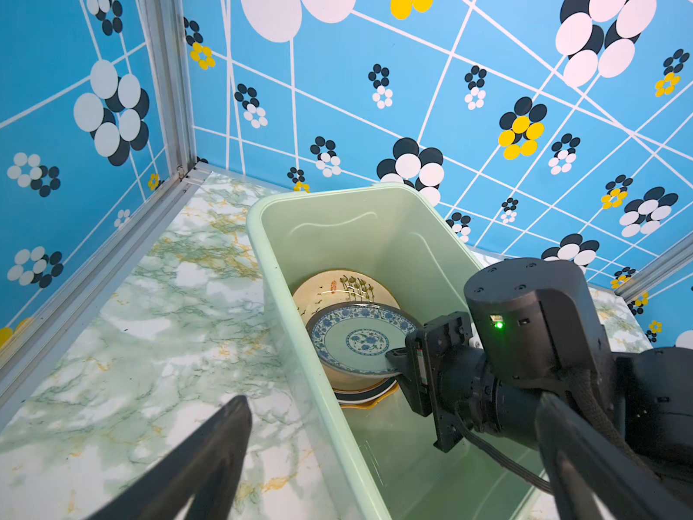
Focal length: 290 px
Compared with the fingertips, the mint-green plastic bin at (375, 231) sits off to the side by 19 mm left.
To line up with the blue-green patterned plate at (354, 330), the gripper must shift left.
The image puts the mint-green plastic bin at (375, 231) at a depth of 471 mm.
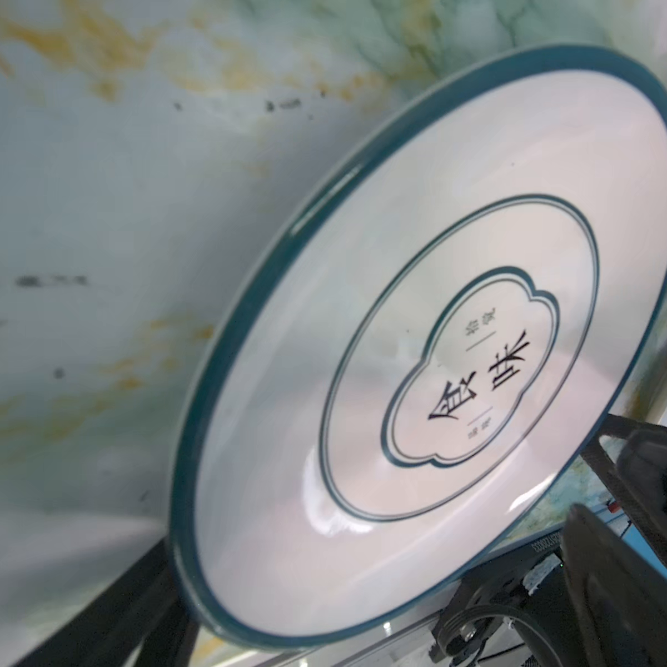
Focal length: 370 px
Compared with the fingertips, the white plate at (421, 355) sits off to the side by 12 mm right.
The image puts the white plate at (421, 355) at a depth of 109 mm.
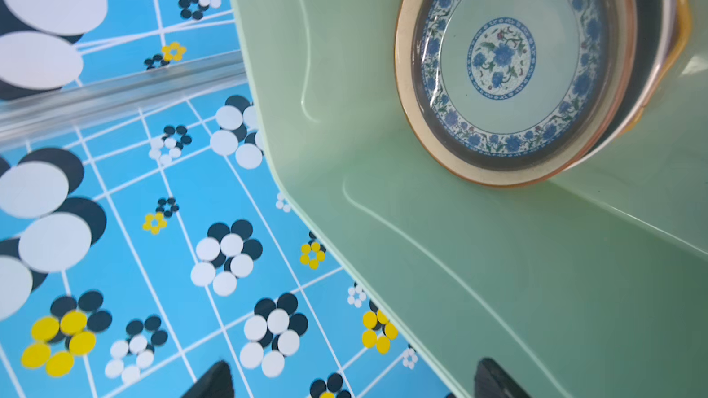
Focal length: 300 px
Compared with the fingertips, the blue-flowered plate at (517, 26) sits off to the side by 115 mm right.
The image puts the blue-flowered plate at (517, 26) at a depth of 204 mm.
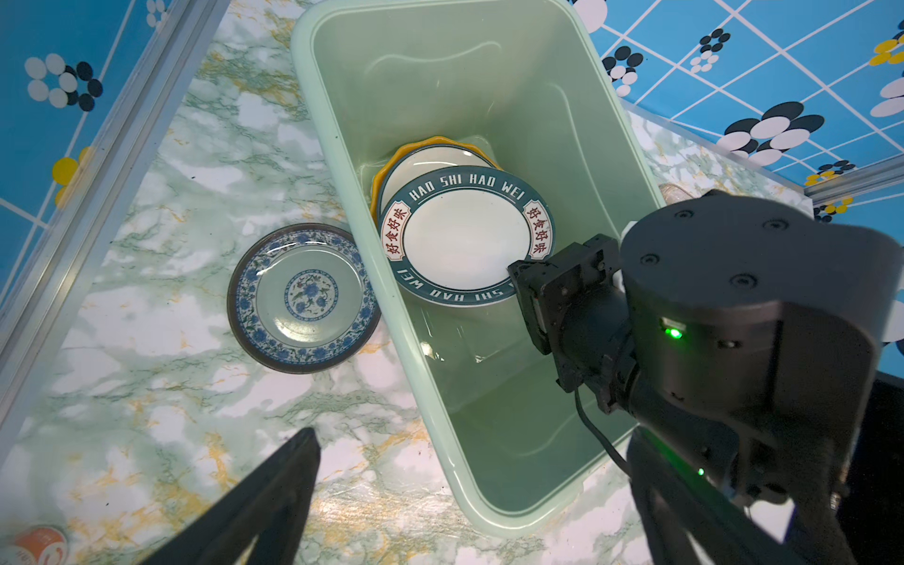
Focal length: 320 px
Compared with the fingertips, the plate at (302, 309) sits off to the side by 182 mm left.
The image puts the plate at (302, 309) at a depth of 351 mm.
